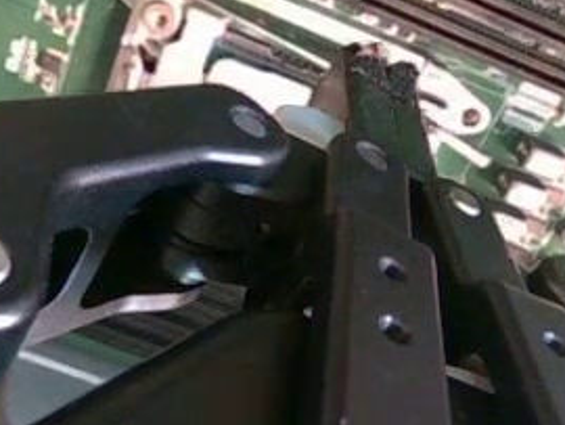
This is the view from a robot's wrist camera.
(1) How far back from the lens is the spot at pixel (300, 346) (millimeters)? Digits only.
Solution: 87
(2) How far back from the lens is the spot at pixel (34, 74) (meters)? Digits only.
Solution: 0.214
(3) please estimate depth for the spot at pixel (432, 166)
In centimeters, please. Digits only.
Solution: 13.3
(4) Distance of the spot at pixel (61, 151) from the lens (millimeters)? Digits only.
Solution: 91
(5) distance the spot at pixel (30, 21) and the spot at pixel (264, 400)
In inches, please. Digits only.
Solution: 6.2
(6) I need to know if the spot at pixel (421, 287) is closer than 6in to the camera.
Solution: Yep
